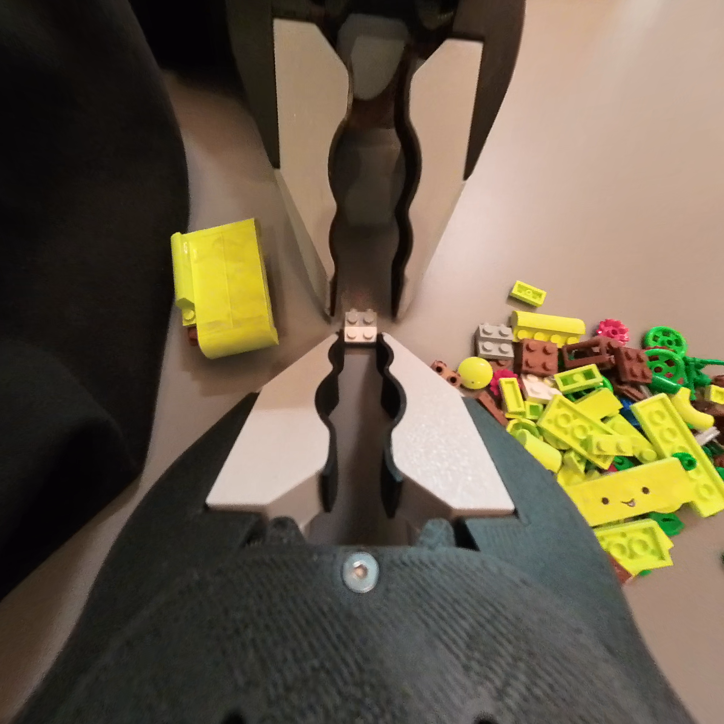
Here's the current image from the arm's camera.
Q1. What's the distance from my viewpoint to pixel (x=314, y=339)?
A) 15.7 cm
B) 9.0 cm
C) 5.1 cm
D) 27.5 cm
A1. A) 15.7 cm

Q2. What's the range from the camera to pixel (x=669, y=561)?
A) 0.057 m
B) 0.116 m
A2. B) 0.116 m

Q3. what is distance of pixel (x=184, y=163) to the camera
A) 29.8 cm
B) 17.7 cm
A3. B) 17.7 cm

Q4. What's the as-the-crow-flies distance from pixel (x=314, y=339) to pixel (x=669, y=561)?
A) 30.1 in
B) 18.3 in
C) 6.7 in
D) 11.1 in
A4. C) 6.7 in

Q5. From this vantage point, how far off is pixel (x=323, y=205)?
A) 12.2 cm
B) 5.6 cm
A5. A) 12.2 cm

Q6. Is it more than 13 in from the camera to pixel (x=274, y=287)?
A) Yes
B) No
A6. B) No

